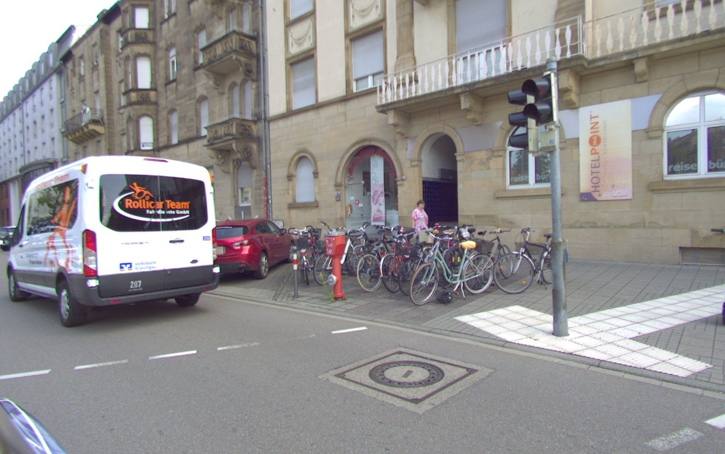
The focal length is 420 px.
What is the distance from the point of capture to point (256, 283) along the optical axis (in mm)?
10076

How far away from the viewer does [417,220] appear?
12.2 meters

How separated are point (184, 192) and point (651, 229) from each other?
946cm

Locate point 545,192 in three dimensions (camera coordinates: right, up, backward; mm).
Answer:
(4646, 850, -10636)

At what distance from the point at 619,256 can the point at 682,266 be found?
4.02ft

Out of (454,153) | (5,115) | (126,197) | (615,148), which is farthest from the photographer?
(5,115)

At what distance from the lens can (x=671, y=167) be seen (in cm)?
915

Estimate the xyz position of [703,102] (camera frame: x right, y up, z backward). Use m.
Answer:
(7.16, 2.54, -8.70)

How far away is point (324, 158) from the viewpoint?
16256mm

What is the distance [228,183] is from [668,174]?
9.15m

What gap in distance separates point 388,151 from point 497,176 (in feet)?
13.1

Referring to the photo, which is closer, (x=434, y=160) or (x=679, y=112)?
(x=679, y=112)

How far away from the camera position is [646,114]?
9180mm

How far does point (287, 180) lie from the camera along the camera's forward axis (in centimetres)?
1785

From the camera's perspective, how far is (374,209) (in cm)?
1511

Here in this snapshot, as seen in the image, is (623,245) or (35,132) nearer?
(623,245)

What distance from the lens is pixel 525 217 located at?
11.1 metres

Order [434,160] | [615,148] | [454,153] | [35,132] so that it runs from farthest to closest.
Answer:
[35,132] > [454,153] > [434,160] > [615,148]

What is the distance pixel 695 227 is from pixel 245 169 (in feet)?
56.6

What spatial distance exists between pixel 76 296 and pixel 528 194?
9802 mm

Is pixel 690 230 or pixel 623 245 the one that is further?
pixel 623 245

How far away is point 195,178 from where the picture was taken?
6.08 metres

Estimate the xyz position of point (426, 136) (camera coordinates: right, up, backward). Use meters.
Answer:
(2.00, 2.74, -13.09)
